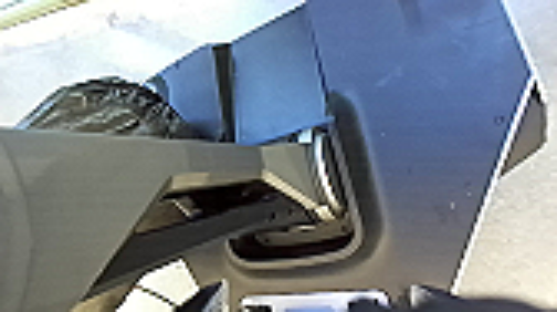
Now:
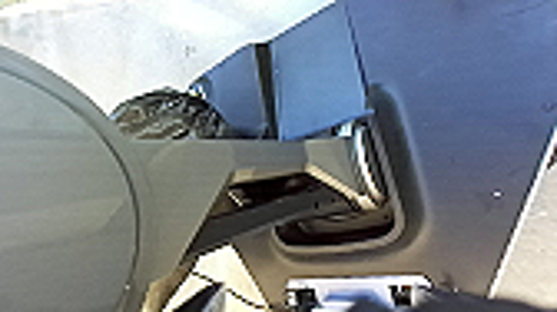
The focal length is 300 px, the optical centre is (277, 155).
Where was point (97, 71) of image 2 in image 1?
hidden
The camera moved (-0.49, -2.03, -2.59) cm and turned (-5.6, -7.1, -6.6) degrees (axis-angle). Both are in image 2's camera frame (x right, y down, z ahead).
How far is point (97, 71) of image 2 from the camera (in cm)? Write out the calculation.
Same point in image 1: hidden, so can't triangulate
Depth by eye ≈ 150.3 cm
